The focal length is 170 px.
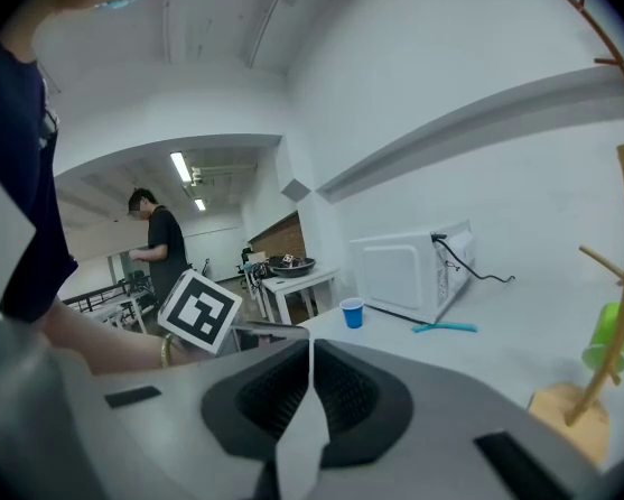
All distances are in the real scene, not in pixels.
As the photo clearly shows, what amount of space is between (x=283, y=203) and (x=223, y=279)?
4.11 metres

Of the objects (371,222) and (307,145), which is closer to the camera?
(371,222)

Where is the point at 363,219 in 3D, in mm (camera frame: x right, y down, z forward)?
(409, -246, 1305)

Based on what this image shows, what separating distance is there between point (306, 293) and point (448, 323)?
1818 mm

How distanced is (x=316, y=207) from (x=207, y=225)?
16.251 ft

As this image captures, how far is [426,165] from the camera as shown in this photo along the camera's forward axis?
30.95 inches

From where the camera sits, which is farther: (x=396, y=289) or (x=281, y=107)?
(x=281, y=107)

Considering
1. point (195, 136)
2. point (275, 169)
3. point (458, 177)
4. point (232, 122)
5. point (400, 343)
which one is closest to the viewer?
point (400, 343)

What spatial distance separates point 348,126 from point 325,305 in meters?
1.66

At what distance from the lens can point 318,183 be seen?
1496 millimetres

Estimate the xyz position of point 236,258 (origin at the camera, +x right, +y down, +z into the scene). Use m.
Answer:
(-2.548, 0.279, 5.464)

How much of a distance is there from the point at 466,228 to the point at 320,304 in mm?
1614

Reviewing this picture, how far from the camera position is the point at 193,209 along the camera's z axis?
4.86 meters

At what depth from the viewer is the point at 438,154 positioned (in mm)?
707

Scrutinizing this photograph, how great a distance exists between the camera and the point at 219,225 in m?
5.23

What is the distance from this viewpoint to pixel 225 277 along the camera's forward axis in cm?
524.3

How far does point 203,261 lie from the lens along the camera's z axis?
493.6 centimetres

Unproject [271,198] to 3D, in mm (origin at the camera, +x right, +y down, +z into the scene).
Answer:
(-705, -896, 2864)

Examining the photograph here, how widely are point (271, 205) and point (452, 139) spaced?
269.4 centimetres

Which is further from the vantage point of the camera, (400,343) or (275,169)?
(275,169)

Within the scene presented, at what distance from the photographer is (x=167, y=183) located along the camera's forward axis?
10.784 ft

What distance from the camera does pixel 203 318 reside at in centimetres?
14.6

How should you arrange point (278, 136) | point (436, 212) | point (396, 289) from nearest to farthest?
1. point (396, 289)
2. point (436, 212)
3. point (278, 136)
